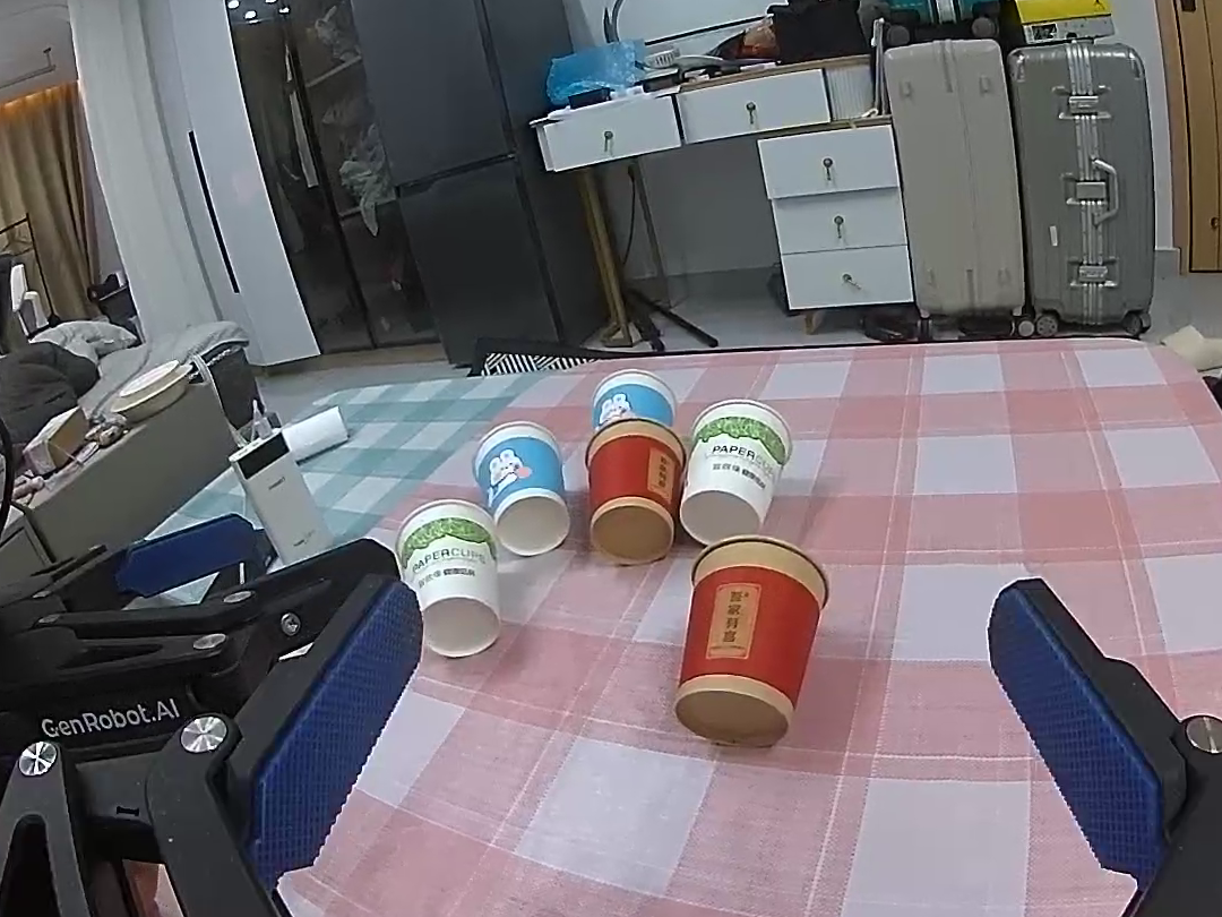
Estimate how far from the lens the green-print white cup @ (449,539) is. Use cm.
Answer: 40.7 cm, roughly.
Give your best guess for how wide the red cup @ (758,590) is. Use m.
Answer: 0.057 m, roughly.
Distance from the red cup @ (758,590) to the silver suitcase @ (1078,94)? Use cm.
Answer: My estimate is 159.2 cm.
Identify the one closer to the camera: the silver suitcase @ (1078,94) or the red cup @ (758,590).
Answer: The nearer one is the red cup.
